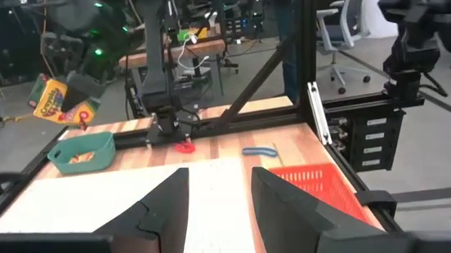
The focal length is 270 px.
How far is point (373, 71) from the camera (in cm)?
287.2
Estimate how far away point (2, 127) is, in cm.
352.4
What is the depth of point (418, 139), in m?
1.849
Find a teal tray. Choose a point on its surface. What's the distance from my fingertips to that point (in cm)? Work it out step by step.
Where the fingertips would meet: at (223, 177), depth ~ 11.0 cm
Teal tray: at (96, 142), depth ~ 72.0 cm
Forward = object depth - fingertip depth = 72.0 - 11.0 = 61.0 cm
Right of the fingertips ~ -28.9 cm
Down from the fingertips ~ 1.1 cm
Straight-line distance = sqrt(forward**2 + right**2 + down**2) = sqrt(61.0**2 + (-28.9)**2 + 1.1**2) = 67.5 cm
